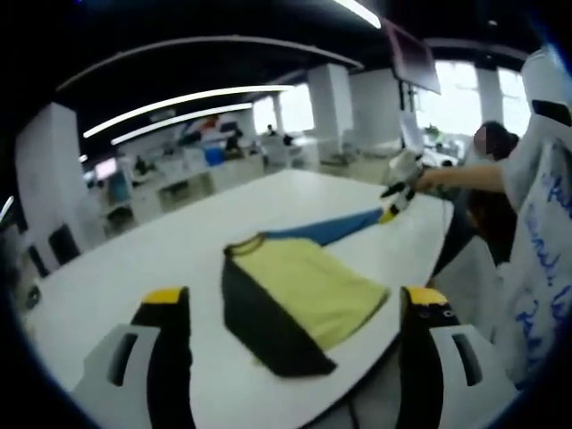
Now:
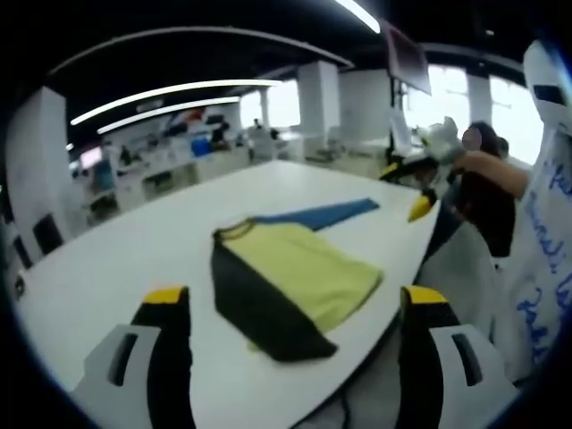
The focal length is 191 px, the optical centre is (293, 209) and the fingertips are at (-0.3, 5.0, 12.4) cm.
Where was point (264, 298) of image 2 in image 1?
[269, 316]
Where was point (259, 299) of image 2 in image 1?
[264, 317]
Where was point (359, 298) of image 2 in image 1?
[362, 318]
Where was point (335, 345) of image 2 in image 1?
[335, 362]
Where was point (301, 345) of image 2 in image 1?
[302, 362]
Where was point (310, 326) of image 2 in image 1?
[311, 344]
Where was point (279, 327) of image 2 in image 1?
[281, 344]
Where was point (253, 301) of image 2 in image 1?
[259, 318]
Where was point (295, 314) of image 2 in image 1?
[298, 332]
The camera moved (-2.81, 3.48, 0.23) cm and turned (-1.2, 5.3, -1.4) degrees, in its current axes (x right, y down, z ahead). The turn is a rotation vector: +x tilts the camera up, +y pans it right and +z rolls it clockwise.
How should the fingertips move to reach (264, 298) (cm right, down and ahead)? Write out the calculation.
In image 1: (269, 316)
Lens distortion: too large to triangulate
Estimated depth: about 32.0 cm
Right of the camera: about -5.2 cm
Down from the camera: about 16.5 cm
From the fingertips = (right, down, depth) - fingertips = (-5.2, 16.5, 32.0) - (-0.3, 5.0, 12.4) = (-4.9, 11.5, 19.6) cm
If I closed now, would that point be between the fingertips? no
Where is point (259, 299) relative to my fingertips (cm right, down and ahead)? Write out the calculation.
In image 1: (264, 317)
Lens distortion: noticeable, but triangulation still works here
With the camera's turn undone = (264, 317) rotated by (1.2, -5.3, 1.4) degrees = (243, 313)
Parallax in x = 243 - 259 = -16 px
Pixels from centre = 243 - 293 = -50 px
Depth = (focal length * move right - pixels from centre * move ahead) / parallax = (191 * (-2.81) - (-50) * 0.23) / (-16) = (-536.71 - (-11.5)) / (-16) = -525.21 / (-16) = 32.8 cm
Right of the camera: about -6.3 cm
Down from the camera: about 17.1 cm
From the fingertips = (right, down, depth) - fingertips = (-6.3, 17.1, 32.8) - (-0.3, 5.0, 12.4) = (-6.0, 12.1, 20.4) cm
If I closed now, would that point be between the fingertips? no
